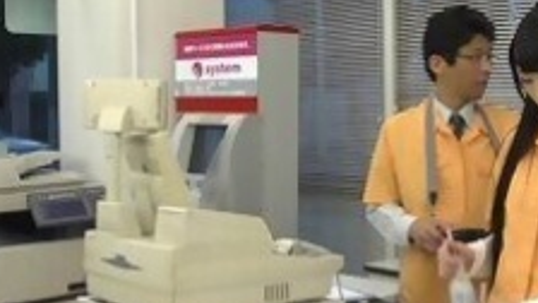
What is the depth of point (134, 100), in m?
2.195
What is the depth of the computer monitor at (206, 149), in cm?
370.7
